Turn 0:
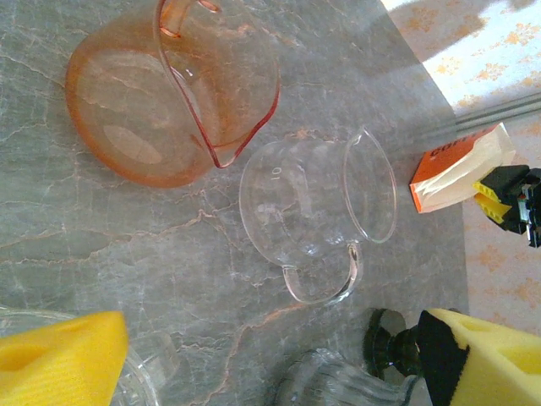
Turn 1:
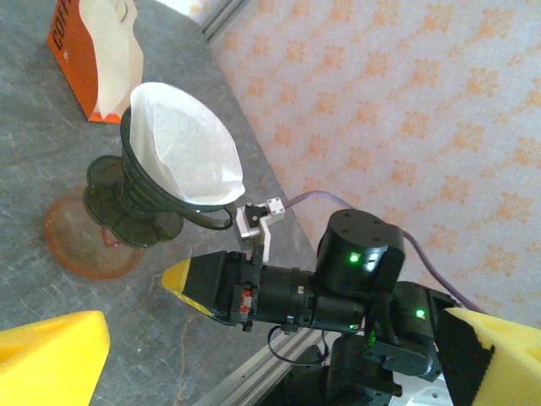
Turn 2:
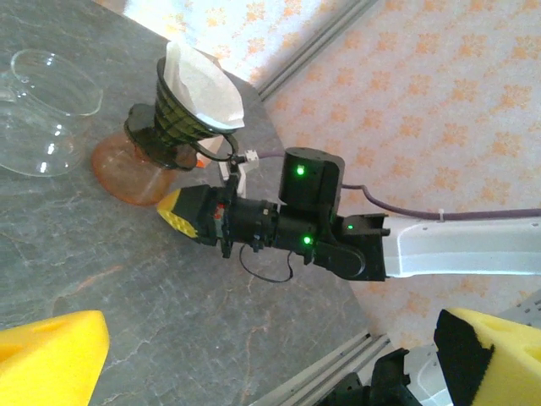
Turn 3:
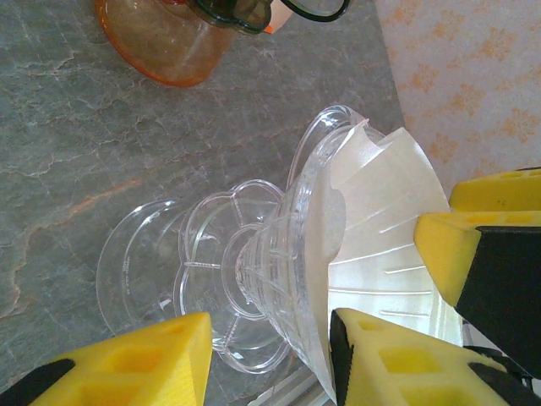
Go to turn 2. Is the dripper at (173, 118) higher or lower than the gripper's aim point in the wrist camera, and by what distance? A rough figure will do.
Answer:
4 mm up
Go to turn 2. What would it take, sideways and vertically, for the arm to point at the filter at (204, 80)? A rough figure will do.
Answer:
69 mm left, 38 mm up
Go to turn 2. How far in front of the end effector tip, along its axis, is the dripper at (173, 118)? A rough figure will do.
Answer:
267 mm
